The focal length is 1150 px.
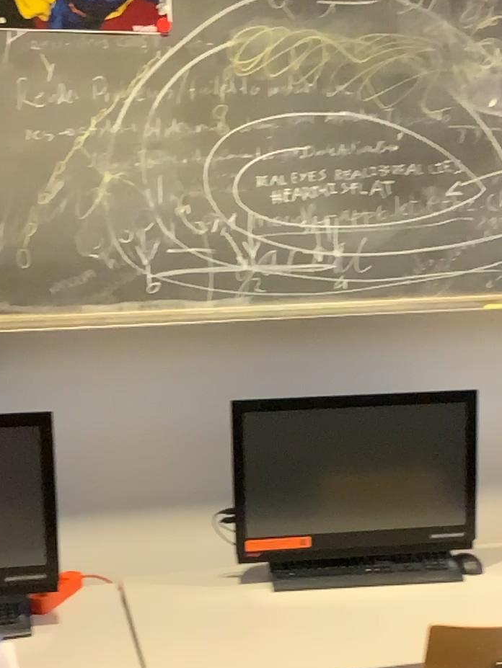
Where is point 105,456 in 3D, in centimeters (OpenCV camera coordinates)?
(-37, 31, 294)

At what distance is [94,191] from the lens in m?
2.62

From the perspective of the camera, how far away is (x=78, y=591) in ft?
8.50

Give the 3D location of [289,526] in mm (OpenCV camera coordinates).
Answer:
(90, 449, 2663)

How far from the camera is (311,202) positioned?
2723 millimetres

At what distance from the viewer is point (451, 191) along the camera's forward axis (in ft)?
9.14

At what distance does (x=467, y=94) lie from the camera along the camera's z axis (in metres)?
2.77

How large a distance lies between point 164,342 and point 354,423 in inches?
22.5

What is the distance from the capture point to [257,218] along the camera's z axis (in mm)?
2701

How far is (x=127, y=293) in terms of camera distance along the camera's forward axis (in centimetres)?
265

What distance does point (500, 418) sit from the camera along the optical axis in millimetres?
3151

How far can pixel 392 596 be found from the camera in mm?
2446

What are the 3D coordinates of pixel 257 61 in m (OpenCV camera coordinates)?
(0.01, -0.62, 2.66)
